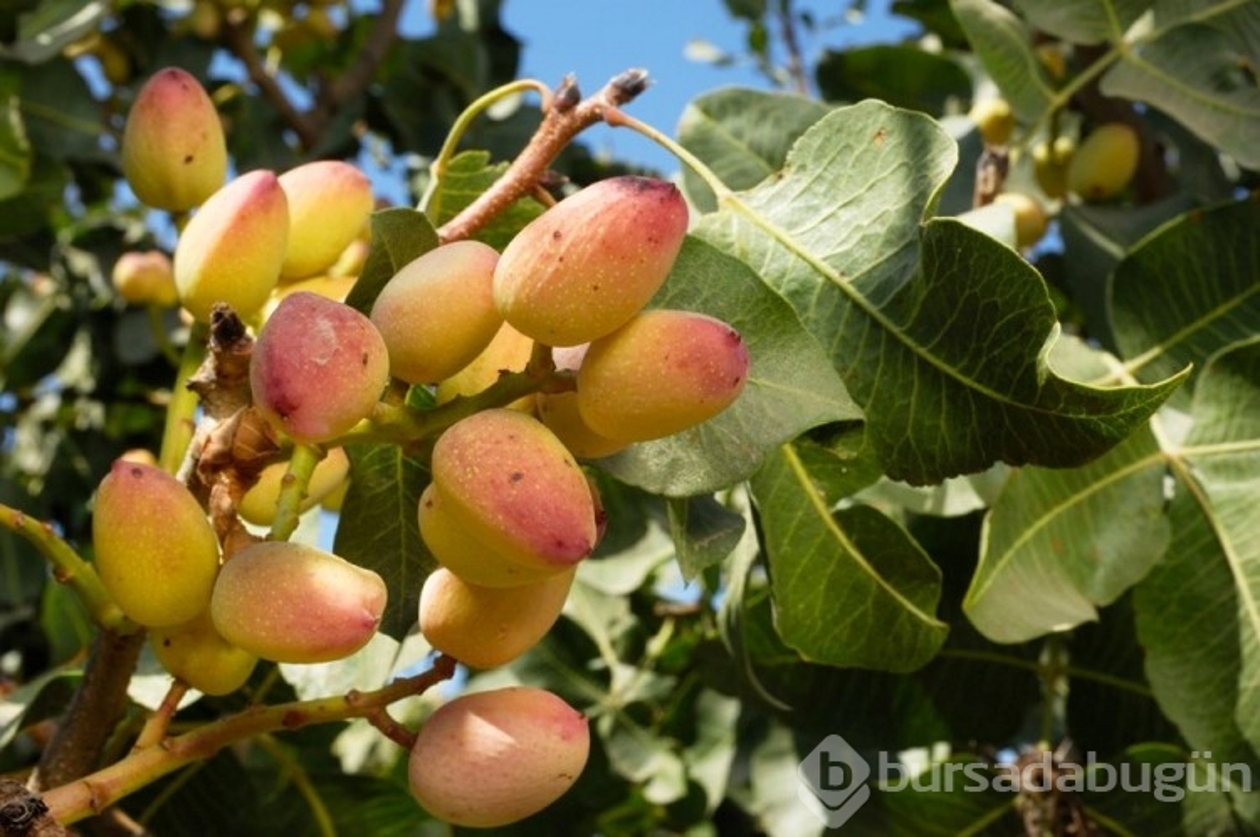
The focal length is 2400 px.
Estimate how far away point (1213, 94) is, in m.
0.39
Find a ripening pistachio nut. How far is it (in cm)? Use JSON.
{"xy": [590, 259], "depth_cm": 24.8}
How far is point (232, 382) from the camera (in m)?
0.27
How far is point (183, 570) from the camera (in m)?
0.26
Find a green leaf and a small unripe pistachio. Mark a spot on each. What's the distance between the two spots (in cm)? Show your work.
Green leaf: pixel (919, 305), depth ≈ 29.3 cm
Small unripe pistachio: pixel (234, 247), depth ≈ 28.5 cm
Offset across the image ≈ 8.3 cm
Depth offset = 29.3 - 28.5 = 0.8 cm
Total distance = sqrt(offset across the image^2 + depth offset^2) = sqrt(8.3^2 + 0.8^2) = 8.3 cm
